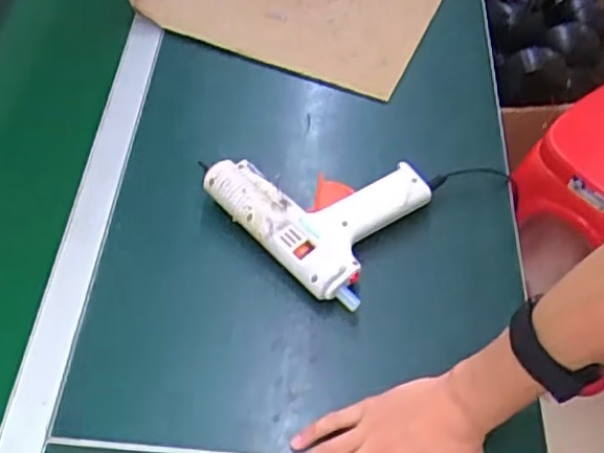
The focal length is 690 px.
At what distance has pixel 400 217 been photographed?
2.146ft

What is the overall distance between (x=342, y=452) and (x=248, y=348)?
0.12 meters

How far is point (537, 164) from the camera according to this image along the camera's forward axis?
110.9 cm

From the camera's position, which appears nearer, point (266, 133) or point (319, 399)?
point (319, 399)

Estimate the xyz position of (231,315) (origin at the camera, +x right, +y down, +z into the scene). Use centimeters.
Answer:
(-6.3, 7.9, 62.0)

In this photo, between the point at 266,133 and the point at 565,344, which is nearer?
the point at 565,344

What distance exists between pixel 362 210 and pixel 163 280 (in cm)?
19.5

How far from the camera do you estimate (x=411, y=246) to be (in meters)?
0.66

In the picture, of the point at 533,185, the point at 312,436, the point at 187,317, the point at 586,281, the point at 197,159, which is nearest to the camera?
the point at 586,281

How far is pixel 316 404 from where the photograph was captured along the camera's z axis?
0.57 metres

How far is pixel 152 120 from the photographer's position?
70.3cm

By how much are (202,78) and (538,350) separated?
18.29 inches

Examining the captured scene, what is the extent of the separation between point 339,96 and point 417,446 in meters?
0.40

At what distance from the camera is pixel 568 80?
1319 mm

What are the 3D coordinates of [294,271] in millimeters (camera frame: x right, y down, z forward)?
(-7, 40, 627)

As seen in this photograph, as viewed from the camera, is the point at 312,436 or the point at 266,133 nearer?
the point at 312,436

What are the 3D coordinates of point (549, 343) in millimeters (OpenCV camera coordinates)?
(159, 75, 455)

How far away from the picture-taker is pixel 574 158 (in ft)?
3.61

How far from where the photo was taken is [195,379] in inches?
23.03

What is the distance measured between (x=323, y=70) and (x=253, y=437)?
0.43 metres

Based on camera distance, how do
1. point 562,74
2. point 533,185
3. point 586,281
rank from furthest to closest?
point 562,74
point 533,185
point 586,281

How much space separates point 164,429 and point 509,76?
3.225 ft

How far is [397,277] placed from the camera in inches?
25.27
